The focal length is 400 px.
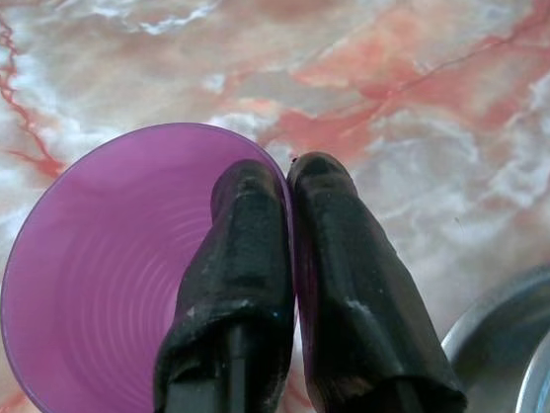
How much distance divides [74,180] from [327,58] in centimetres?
23.5

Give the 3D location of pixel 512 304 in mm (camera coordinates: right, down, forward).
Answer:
(92, 38, 156)

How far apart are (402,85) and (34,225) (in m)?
0.244

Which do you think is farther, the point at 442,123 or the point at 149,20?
the point at 149,20

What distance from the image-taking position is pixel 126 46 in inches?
13.00

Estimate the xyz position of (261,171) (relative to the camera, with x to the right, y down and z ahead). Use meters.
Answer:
(-0.003, -0.008, 0.090)

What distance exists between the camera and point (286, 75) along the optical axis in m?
0.292

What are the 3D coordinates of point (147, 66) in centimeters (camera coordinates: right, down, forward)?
(-9.9, -10.9, 31.1)

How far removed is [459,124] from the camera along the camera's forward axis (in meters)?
0.251

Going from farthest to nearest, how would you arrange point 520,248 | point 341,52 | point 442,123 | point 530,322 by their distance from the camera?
point 341,52
point 442,123
point 520,248
point 530,322

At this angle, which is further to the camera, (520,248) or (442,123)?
(442,123)

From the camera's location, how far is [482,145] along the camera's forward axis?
239mm

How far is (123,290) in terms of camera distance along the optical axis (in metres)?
0.125

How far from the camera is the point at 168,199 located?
125 mm

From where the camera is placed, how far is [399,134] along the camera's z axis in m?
0.249

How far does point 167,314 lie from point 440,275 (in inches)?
5.13

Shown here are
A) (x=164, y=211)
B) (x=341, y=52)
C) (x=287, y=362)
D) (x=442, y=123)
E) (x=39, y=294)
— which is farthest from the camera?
(x=341, y=52)

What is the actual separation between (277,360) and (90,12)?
40.2 centimetres

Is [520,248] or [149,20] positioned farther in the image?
[149,20]

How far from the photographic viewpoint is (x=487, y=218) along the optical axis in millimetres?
210

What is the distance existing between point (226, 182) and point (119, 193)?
0.050 m

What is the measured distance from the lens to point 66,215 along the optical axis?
4.43 inches

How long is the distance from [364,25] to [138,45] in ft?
0.607
